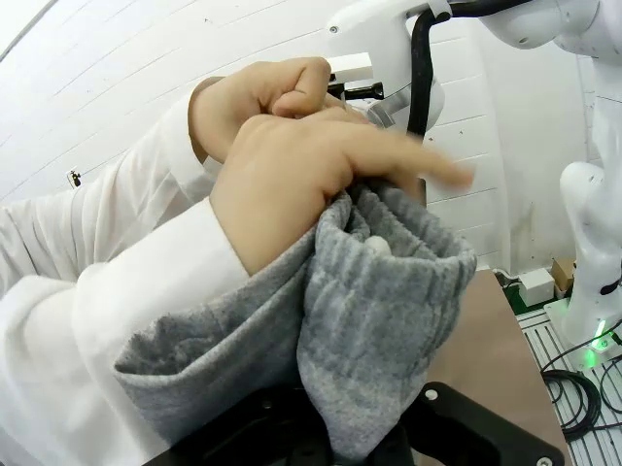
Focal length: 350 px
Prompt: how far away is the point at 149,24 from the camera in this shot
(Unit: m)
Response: 1.45 m

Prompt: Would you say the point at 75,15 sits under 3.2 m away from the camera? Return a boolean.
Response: true

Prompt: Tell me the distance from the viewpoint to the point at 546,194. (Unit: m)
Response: 1.57 m

